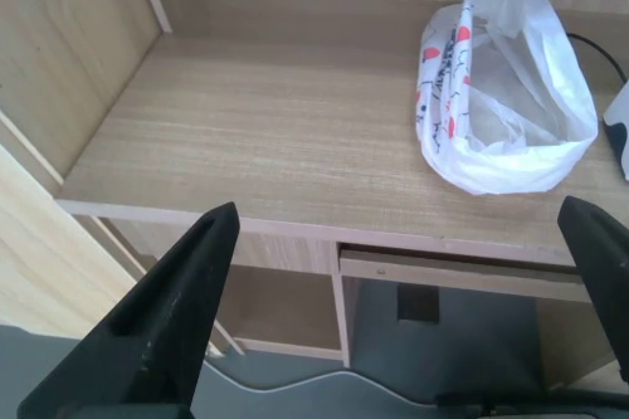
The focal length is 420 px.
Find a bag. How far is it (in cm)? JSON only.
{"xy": [507, 123], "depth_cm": 52.6}
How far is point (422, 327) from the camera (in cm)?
112.2
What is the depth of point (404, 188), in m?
0.474
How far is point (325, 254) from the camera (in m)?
0.524
